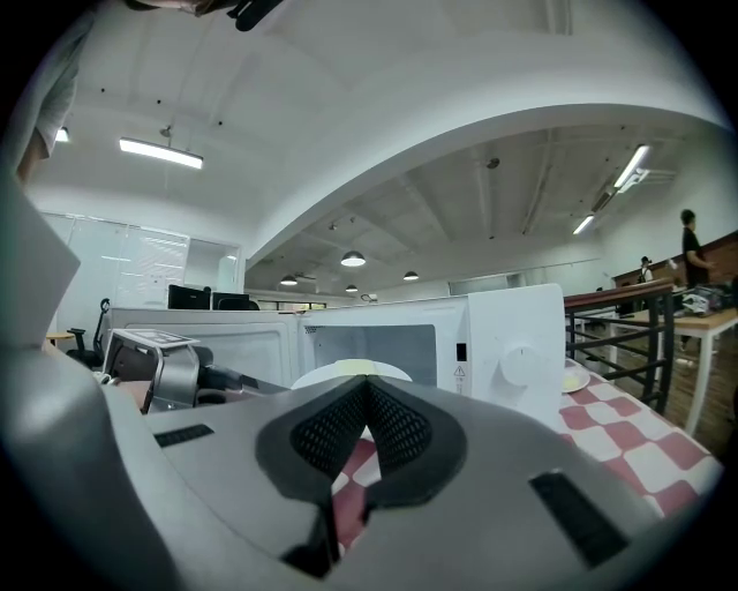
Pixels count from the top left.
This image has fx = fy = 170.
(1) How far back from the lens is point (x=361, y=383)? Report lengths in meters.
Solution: Around 0.095 meters.
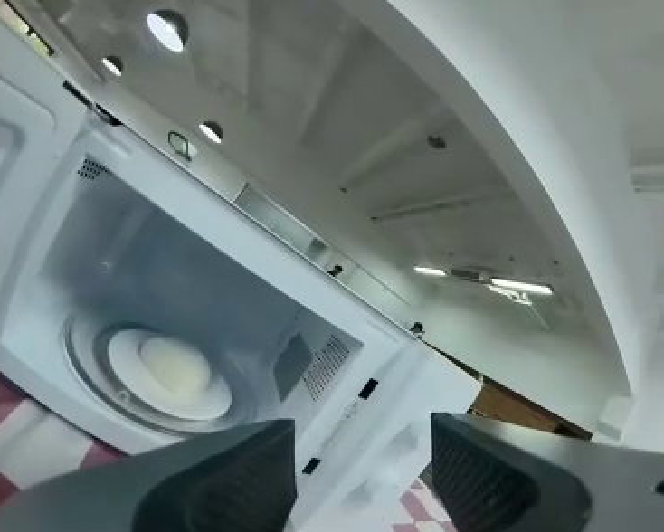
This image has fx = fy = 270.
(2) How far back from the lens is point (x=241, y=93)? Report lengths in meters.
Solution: Around 4.365 meters.
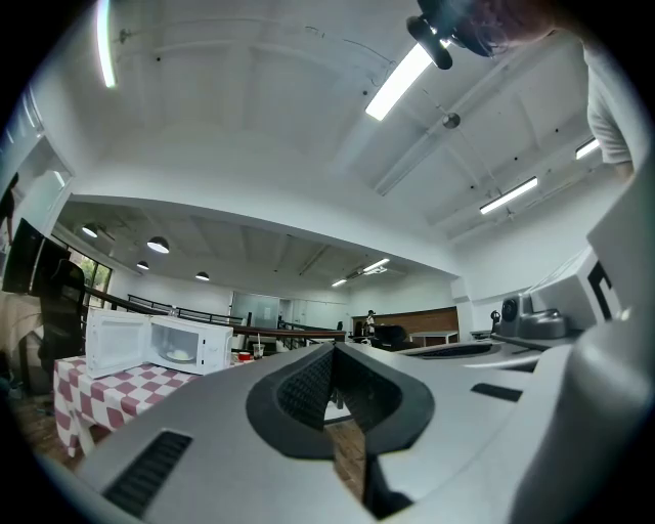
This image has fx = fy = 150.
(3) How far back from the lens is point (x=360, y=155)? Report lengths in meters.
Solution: Around 2.132 meters.
